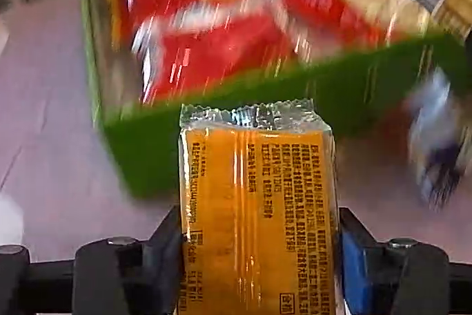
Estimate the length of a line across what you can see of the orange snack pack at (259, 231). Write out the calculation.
Actual size ~ 3.9 cm
Endpoints: (182, 232), (336, 231)
Apparent size = sqrt((336 - 182)**2 + (232 - 231)**2) = 154 px
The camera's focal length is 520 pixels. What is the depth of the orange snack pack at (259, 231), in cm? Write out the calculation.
Depth = focal length * actual size / apparent size = 520 * 3.9 / 154 = 13.2 cm
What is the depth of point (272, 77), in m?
0.26
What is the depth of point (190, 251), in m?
0.13
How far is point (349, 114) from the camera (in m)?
0.30
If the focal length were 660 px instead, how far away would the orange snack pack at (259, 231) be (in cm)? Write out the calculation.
Depth = focal length * actual size / apparent size = 660 * 3.9 / 154 = 16.7 cm
